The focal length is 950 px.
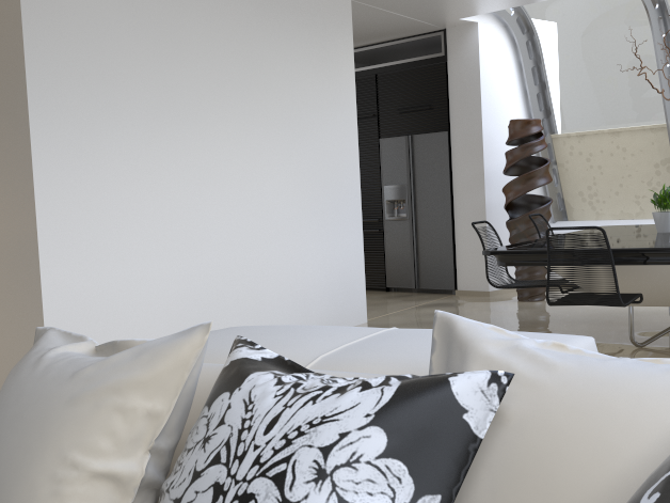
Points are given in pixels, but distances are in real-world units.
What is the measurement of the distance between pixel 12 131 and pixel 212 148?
1673 mm

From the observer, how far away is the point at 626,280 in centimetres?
611

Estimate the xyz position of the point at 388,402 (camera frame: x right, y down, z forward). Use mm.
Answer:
(73, 203, 1278)

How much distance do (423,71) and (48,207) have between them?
6.09 metres

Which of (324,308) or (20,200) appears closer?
(20,200)

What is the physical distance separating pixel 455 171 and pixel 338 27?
8.85 ft

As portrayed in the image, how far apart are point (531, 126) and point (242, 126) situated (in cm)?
358

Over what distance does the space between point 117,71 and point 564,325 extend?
417 centimetres

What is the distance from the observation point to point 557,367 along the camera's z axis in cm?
131

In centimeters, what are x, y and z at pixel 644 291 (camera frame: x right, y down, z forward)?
(200, 26, 617)

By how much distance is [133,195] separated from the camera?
596cm

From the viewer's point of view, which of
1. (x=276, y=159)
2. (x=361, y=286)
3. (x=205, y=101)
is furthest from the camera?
(x=361, y=286)

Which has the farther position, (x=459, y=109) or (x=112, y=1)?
(x=459, y=109)

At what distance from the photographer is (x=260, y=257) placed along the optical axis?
7169 mm

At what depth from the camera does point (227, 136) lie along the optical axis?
22.4 feet

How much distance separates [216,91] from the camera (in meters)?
6.72

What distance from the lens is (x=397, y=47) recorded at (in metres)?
11.4

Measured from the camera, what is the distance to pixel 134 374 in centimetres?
152

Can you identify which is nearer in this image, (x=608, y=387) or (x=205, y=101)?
(x=608, y=387)

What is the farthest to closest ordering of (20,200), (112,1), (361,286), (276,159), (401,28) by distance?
(401,28) > (361,286) > (276,159) > (112,1) > (20,200)

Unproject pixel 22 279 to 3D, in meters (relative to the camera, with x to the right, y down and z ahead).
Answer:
(-1.78, 0.16, 5.36)

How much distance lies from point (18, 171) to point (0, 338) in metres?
0.99

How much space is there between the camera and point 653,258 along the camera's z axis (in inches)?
222
